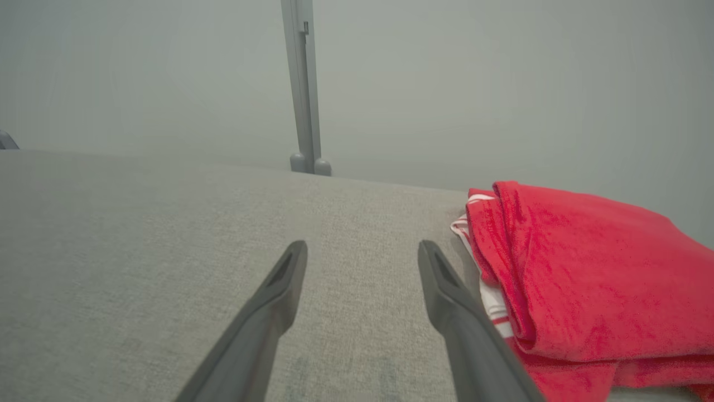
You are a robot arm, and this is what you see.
Query: What's the range from the camera to the point at (307, 53)? Roughly is fine.
Result: 0.52 m
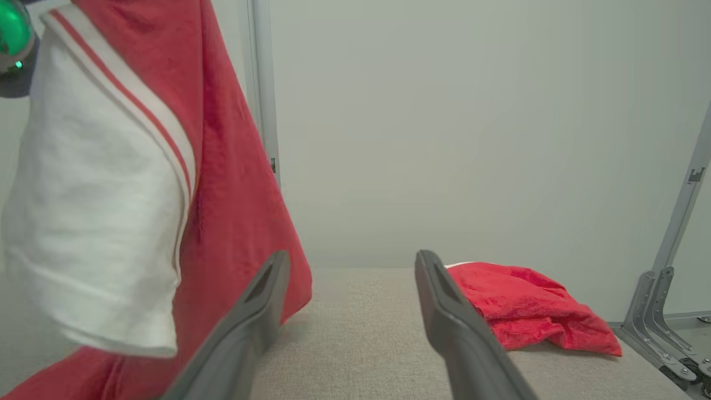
Query: What's the range from the camera to the point at (562, 303)? Roughly is fine.
Result: 0.31 m
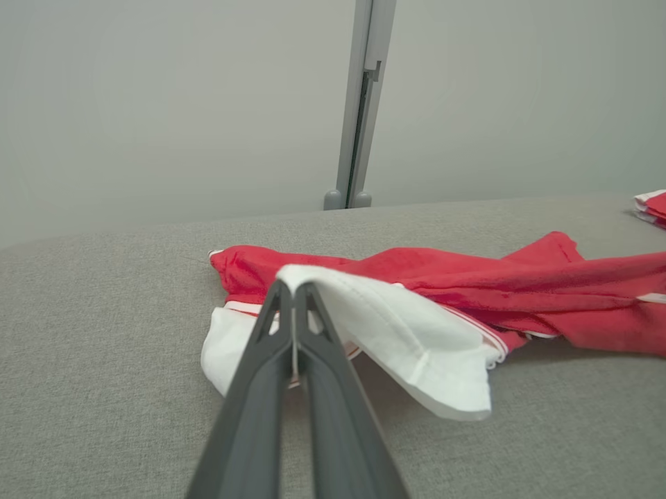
Query: What's the range from the camera to the point at (126, 312)? Roughly is fine.
Result: 0.27 m
